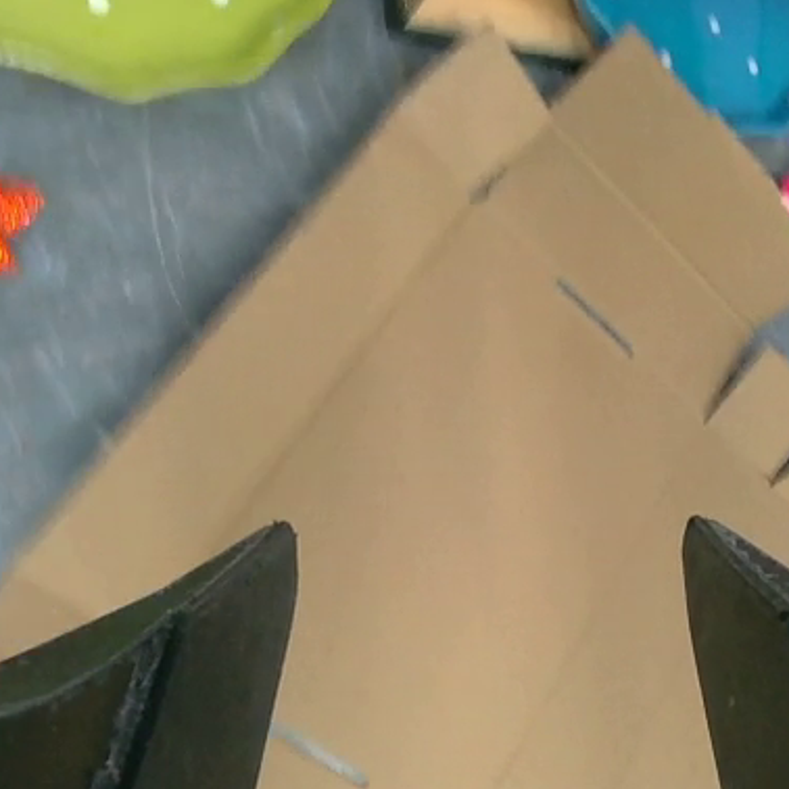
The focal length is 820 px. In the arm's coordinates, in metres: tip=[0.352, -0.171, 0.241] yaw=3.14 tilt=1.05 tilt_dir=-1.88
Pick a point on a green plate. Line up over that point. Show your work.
Green plate: at (132, 19)
Where the gripper would land: (247, 530)
Gap right in the image ~ -0.054 m
Gap up in the image ~ 0.208 m
Image right, in the arm's axes = (cos(yaw), sin(yaw)) = (cos(3.14), sin(3.14)) = (-1.000, 0.002)
Image up, in the arm's axes = (-sin(yaw), cos(yaw)) = (-0.002, -1.000)
Move = gap right * image right + gap up * image up = -0.054 * (-1.000, 0.002) + 0.208 * (-0.002, -1.000) = (0.054, -0.208) m
New position = tip + move = (0.352, -0.171) + (0.054, -0.208) = (0.406, -0.379) m
Length of the move = sqrt(0.054**2 + (-0.208)**2) = 0.215 m
Already lined up (within 0.02 m)? 0.215 >= 0.02, so no
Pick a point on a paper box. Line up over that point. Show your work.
Paper box: at (470, 376)
Where the gripper would land: (247, 530)
Gap right in the image ~ 0.105 m
Gap up in the image ~ 0.074 m
Image right, in the arm's axes = (cos(yaw), sin(yaw)) = (cos(3.14), sin(3.14)) = (-1.000, 0.002)
Image up, in the arm's axes = (-sin(yaw), cos(yaw)) = (-0.002, -1.000)
Move = gap right * image right + gap up * image up = 0.105 * (-1.000, 0.002) + 0.074 * (-0.002, -1.000) = (-0.105, -0.074) m
New position = tip + move = (0.352, -0.171) + (-0.105, -0.074) = (0.247, -0.245) m
Length of the move = sqrt((-0.105)**2 + (-0.074)**2) = 0.128 m
Already lined up (within 0.02 m)? 0.128 >= 0.02, so no
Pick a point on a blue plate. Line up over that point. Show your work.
Blue plate: at (744, 15)
Where the gripper would land: (247, 530)
Gap right in the image ~ 0.265 m
Gap up in the image ~ 0.291 m
Image right, in the arm's axes = (cos(yaw), sin(yaw)) = (cos(3.14), sin(3.14)) = (-1.000, 0.002)
Image up, in the arm's axes = (-sin(yaw), cos(yaw)) = (-0.002, -1.000)
Move = gap right * image right + gap up * image up = 0.265 * (-1.000, 0.002) + 0.291 * (-0.002, -1.000) = (-0.266, -0.290) m
New position = tip + move = (0.352, -0.171) + (-0.266, -0.290) = (0.086, -0.461) m
Length of the move = sqrt((-0.266)**2 + (-0.290)**2) = 0.394 m
Already lined up (within 0.02 m)? 0.394 >= 0.02, so no
